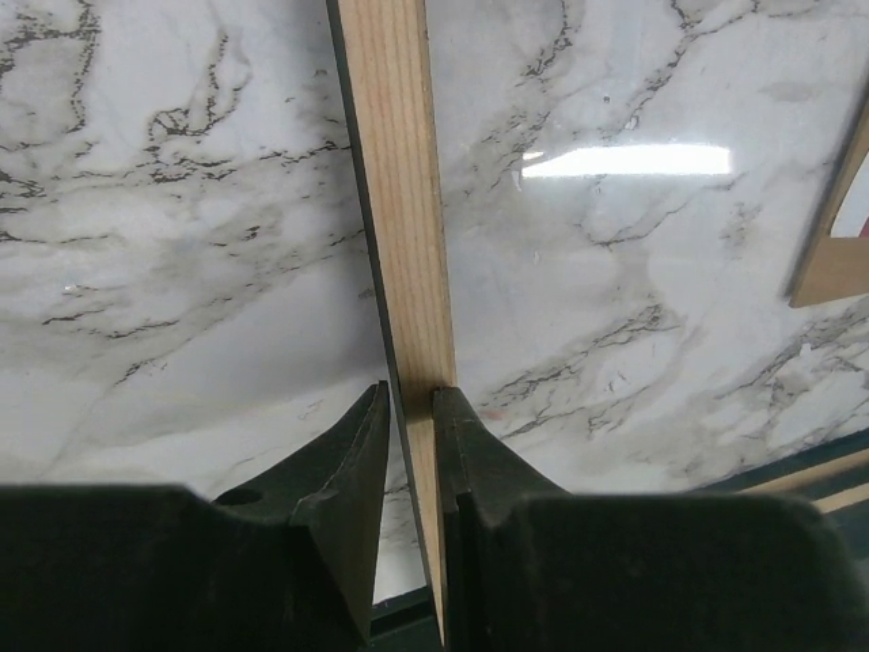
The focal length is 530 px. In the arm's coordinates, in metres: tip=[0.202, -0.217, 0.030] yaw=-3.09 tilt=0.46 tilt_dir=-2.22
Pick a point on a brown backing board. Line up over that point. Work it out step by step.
Brown backing board: pixel (834, 270)
Going straight down, the gripper lands at: (415, 399)
Error right in the picture ≈ 0.165 m
Error up in the picture ≈ 0.012 m
Picture right, in the arm's axes = (cos(yaw), sin(yaw)) = (cos(-3.09), sin(-3.09)) = (-0.999, -0.052)
Picture up, in the arm's axes = (-sin(yaw), cos(yaw)) = (0.052, -0.999)
Move = error right × picture right + error up × picture up = 0.165 × (-0.999, -0.052) + 0.012 × (0.052, -0.999) = (-0.164, -0.021) m
Target = tip + move = (0.202, -0.217) + (-0.164, -0.021) = (0.038, -0.238) m
Length of the move = √((-0.164)² + (-0.021)²) = 0.165 m
Lined up already (within 0.02 m)? 0.165 ≥ 0.02, so no
